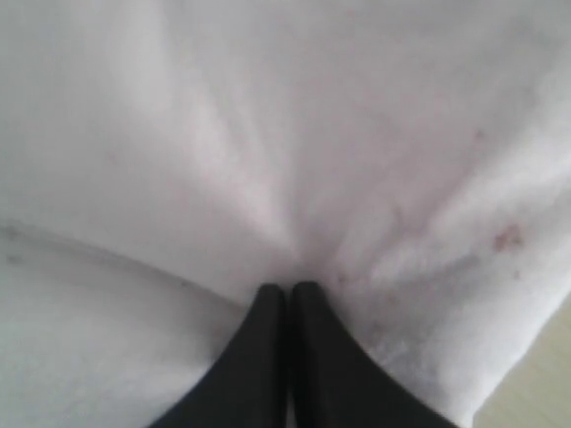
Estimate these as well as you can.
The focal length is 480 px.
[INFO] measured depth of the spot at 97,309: 116 mm
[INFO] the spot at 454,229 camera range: 111 mm
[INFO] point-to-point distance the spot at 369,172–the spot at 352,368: 49 mm
